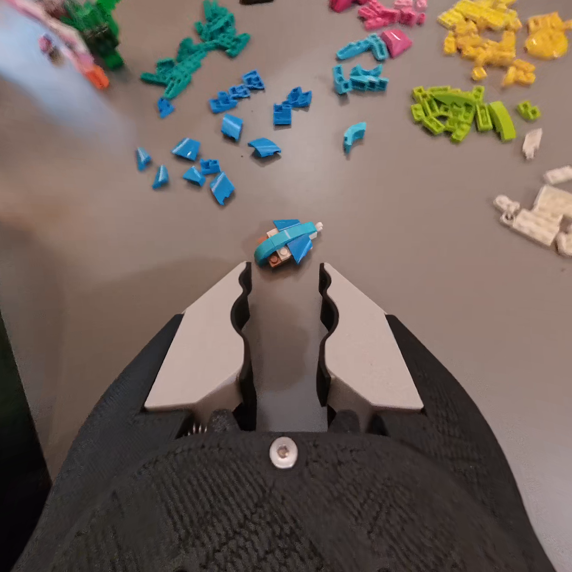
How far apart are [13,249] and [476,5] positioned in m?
0.468

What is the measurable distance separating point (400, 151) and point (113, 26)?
31.6cm

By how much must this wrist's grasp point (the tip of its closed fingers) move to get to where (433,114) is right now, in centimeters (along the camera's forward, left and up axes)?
(4.1, -12.0, 12.5)

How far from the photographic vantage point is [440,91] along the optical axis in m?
0.194

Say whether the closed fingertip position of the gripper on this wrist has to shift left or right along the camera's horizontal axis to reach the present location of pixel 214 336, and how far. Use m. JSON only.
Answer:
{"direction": "left", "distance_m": 0.025}

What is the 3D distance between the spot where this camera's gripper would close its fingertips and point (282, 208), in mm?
58

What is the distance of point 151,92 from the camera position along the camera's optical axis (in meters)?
0.241

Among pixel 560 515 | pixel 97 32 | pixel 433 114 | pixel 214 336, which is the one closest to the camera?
pixel 214 336

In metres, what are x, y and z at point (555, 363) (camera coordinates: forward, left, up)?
(0.138, -0.155, -0.045)

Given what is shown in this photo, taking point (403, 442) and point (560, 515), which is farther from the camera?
point (560, 515)

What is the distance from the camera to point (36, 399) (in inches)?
6.39

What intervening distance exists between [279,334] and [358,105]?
20.8 centimetres

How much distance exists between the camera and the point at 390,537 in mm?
40

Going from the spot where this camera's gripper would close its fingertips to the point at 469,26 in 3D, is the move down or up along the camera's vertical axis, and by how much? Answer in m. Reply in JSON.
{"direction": "up", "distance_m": 0.224}

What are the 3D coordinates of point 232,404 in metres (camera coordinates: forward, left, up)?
(0.072, 0.016, -0.036)

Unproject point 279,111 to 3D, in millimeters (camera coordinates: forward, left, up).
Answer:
(210, 6, 153)

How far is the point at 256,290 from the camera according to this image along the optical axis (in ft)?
0.557

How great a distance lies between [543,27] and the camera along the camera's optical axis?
0.209 metres

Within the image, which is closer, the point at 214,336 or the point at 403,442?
the point at 403,442

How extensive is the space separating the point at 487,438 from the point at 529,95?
0.279 meters

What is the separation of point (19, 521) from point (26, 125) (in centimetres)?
33.5

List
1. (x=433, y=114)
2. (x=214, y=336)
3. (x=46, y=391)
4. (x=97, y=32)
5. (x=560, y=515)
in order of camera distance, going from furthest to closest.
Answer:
1. (x=97, y=32)
2. (x=433, y=114)
3. (x=46, y=391)
4. (x=560, y=515)
5. (x=214, y=336)

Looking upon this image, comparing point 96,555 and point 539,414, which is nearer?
point 96,555

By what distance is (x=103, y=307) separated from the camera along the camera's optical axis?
177 mm

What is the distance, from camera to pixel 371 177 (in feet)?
0.615

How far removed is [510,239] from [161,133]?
0.296 m

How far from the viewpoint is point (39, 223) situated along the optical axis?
0.206 metres
